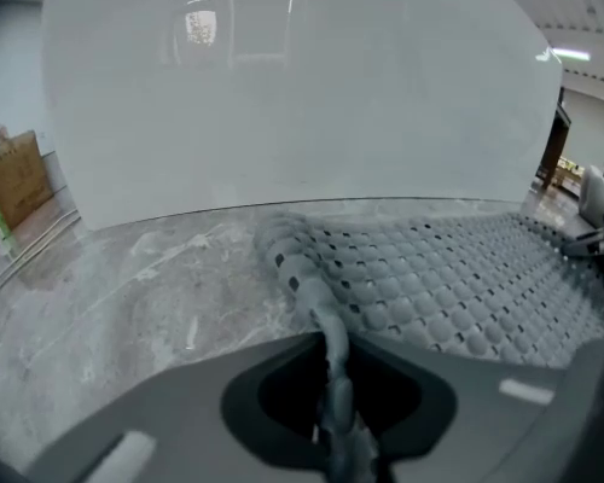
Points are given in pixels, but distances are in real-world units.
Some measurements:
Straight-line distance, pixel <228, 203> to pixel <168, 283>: 171 millimeters.
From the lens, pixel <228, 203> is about 320 millimeters away.
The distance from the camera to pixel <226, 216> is 306 millimeters.
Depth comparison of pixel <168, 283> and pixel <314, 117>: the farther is pixel <314, 117>.
